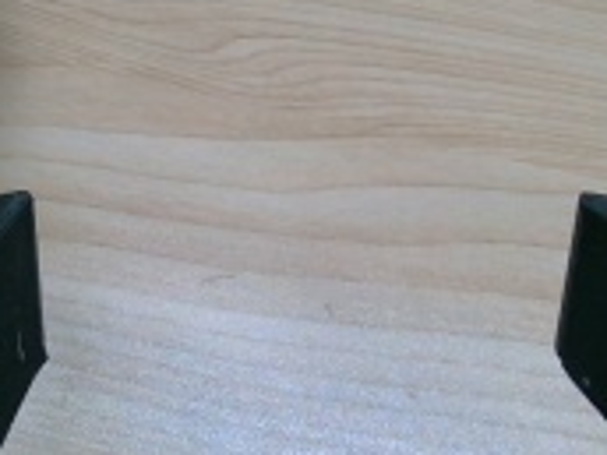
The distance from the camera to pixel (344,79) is 7.9 in.
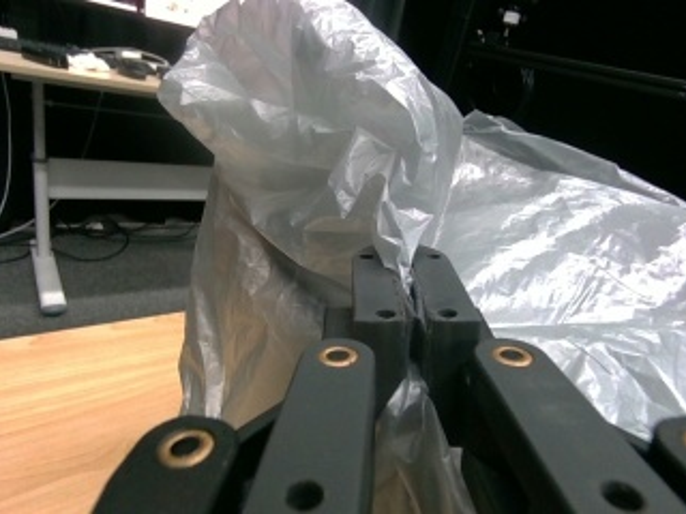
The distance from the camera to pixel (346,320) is 3.6 in.
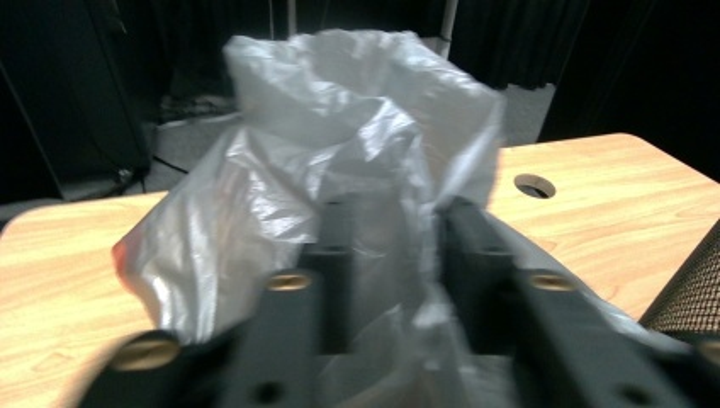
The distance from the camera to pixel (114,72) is 43.4 in.
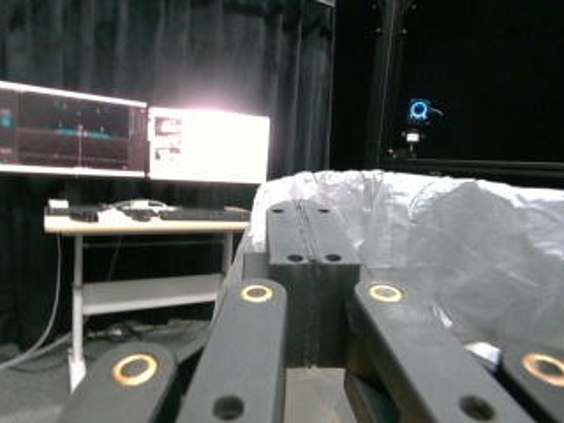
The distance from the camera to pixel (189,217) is 63.7 in.
